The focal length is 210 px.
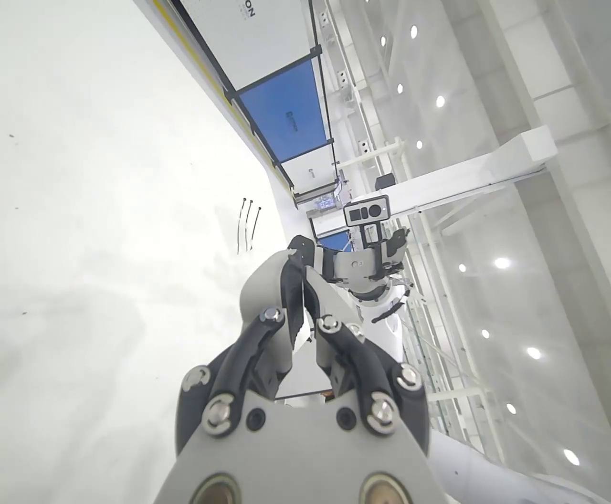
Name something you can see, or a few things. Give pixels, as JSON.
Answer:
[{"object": "tie", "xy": [256, 225]}]

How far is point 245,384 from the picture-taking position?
0.218 feet

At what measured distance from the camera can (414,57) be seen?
375.7 cm

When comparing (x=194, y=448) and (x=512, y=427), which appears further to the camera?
(x=512, y=427)

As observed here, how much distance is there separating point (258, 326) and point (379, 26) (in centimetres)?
653.9

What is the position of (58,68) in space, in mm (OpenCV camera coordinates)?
(-192, -150, 171)

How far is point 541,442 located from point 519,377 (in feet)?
3.12

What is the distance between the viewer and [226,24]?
1350 mm

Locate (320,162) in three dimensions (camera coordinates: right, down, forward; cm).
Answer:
(26.5, -119.6, 269.8)

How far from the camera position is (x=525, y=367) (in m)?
3.23

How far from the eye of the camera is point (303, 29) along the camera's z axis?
1.44 m

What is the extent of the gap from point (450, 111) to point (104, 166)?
4.66 m

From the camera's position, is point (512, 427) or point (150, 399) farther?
point (512, 427)

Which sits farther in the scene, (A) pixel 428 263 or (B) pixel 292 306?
(A) pixel 428 263

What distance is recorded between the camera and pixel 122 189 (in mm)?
200

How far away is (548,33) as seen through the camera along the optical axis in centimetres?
244.0

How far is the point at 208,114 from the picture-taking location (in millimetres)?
408

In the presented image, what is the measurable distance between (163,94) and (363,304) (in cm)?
41.6
